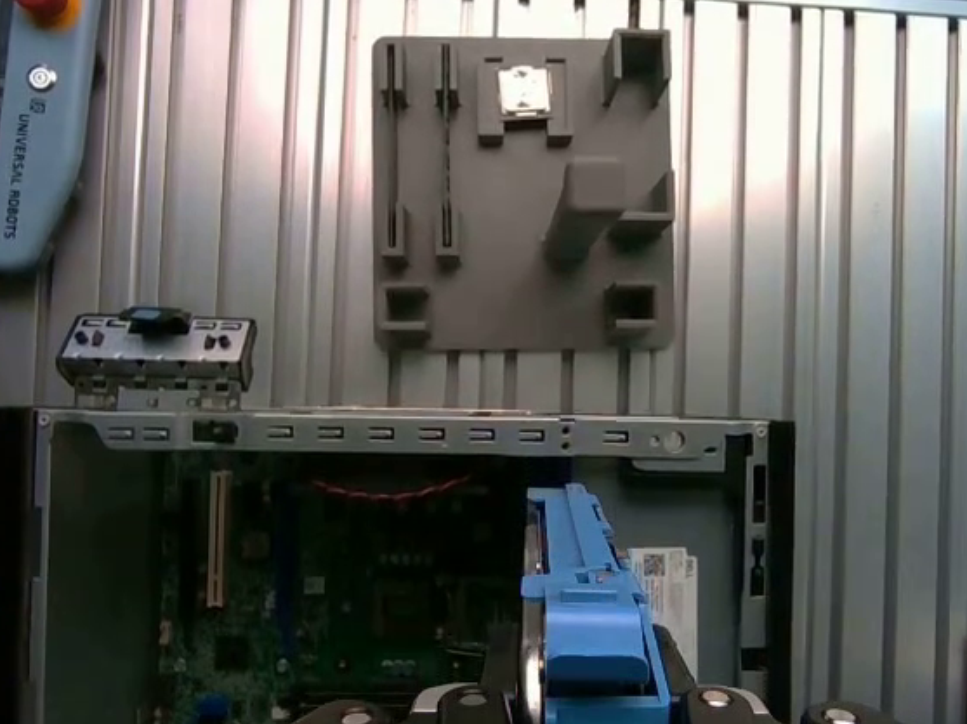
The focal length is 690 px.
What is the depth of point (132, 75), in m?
0.469
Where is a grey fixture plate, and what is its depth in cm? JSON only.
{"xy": [525, 193], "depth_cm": 47.3}
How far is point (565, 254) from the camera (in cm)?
46.1
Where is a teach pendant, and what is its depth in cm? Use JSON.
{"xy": [30, 105], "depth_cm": 43.0}
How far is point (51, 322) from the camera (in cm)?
45.9
